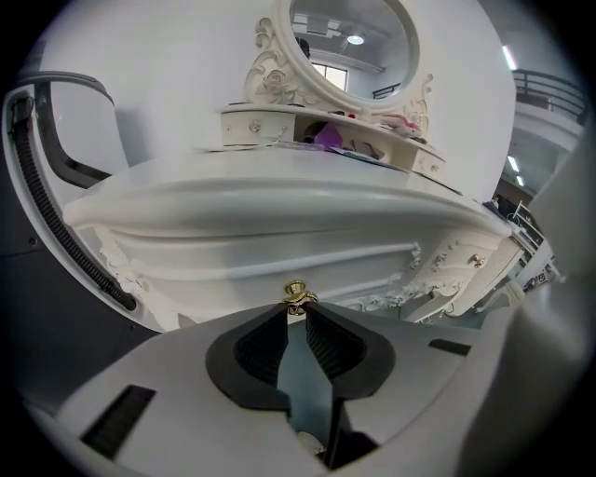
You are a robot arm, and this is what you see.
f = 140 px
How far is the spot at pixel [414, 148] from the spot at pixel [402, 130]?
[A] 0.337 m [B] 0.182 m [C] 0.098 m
C
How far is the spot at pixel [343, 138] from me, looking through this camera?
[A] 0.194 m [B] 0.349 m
B
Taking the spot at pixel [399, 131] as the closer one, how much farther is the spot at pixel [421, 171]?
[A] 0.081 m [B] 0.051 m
A
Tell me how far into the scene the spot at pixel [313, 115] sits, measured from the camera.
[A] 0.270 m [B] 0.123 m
A
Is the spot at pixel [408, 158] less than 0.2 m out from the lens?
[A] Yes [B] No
B
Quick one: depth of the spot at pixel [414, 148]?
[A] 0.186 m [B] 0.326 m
B
